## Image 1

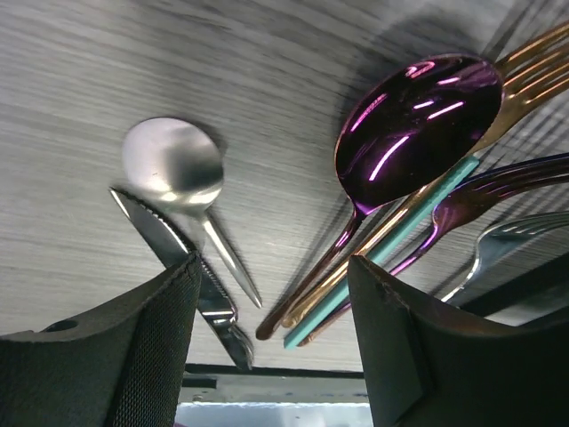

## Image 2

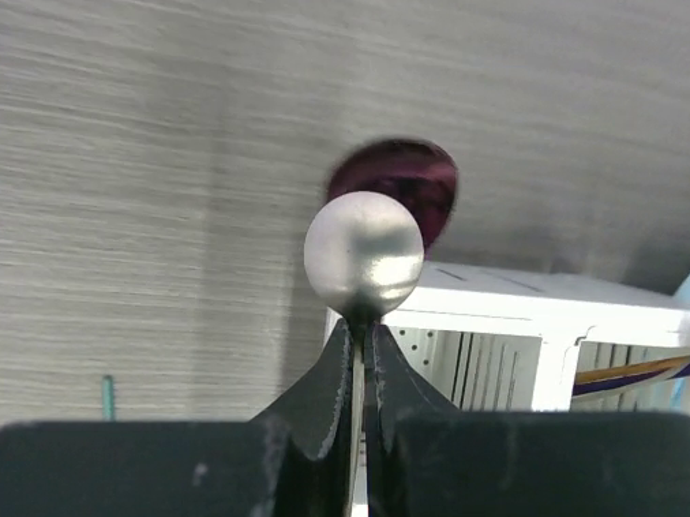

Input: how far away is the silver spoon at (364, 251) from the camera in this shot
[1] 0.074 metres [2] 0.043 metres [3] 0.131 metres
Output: [3]
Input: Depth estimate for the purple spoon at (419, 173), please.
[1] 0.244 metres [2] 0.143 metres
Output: [2]
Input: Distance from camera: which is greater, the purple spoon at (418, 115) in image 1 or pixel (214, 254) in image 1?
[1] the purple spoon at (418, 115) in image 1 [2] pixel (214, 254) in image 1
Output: [2]
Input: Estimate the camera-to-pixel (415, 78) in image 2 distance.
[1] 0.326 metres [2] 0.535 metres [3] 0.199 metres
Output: [1]
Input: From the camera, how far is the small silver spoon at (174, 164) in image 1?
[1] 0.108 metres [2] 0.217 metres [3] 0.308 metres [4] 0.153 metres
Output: [1]
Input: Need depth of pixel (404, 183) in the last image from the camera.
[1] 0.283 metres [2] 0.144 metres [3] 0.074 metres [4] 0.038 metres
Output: [2]
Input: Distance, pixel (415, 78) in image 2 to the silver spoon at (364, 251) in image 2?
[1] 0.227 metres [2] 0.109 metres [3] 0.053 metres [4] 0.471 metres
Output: [1]
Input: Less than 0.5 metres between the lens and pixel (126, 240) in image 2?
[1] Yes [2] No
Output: [1]
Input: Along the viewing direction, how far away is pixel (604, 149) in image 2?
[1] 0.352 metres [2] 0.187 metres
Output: [1]
